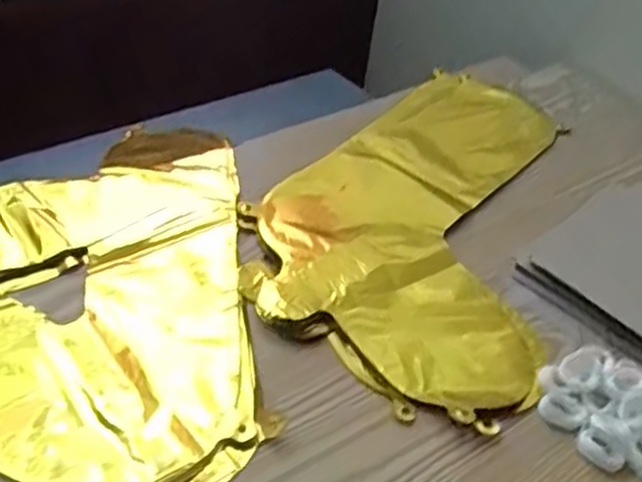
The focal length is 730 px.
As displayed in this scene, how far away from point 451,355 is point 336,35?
3.020 ft

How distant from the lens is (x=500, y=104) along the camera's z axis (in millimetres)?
766

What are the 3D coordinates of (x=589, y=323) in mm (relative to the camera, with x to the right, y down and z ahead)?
(190, 59, 526)

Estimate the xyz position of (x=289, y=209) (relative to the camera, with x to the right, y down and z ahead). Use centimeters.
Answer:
(-2.5, -2.5, 57.3)

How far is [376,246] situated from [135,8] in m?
0.684

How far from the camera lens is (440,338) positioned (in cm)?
49.5

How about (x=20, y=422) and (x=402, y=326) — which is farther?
(x=402, y=326)

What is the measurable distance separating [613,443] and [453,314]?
0.422 feet

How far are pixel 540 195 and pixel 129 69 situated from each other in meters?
0.760

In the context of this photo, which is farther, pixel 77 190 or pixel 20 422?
pixel 77 190

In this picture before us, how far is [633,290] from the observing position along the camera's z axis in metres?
0.595

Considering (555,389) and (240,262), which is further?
(240,262)

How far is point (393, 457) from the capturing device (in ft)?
1.386

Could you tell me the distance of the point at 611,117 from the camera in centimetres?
76.6

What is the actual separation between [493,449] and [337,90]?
46.0 centimetres

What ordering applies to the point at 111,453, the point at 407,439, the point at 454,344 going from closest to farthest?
the point at 111,453 → the point at 407,439 → the point at 454,344

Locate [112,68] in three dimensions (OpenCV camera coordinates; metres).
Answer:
(-0.324, -0.268, 1.121)

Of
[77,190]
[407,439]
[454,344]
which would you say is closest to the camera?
[407,439]

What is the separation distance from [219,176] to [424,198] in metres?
0.171

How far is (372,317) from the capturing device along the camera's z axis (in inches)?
19.64

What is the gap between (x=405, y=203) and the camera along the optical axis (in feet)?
1.938

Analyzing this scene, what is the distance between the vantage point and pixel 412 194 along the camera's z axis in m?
0.603

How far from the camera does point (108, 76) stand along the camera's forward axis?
1.137 m
